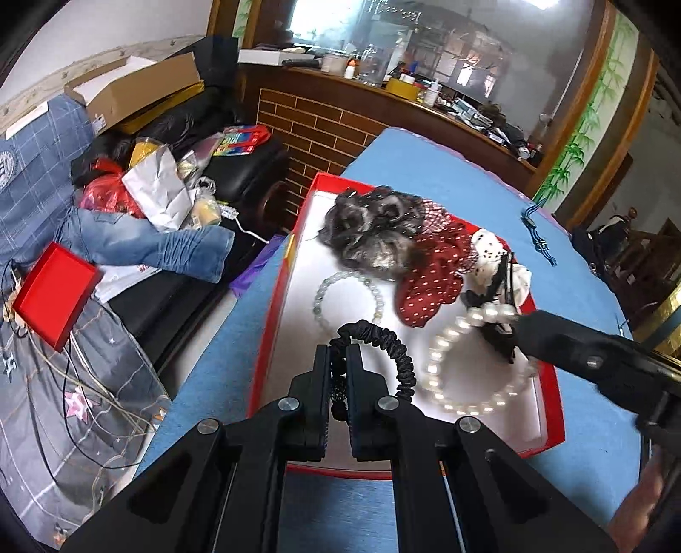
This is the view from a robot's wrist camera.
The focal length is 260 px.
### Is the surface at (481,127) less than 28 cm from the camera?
no

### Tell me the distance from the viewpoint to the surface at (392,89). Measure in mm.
about 643 mm

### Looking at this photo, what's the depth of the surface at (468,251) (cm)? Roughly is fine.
about 20 cm

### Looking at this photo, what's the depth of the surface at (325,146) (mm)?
about 876 mm

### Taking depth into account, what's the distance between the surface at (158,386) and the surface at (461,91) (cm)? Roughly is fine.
about 140 cm

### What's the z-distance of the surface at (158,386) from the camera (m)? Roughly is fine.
about 0.58 m

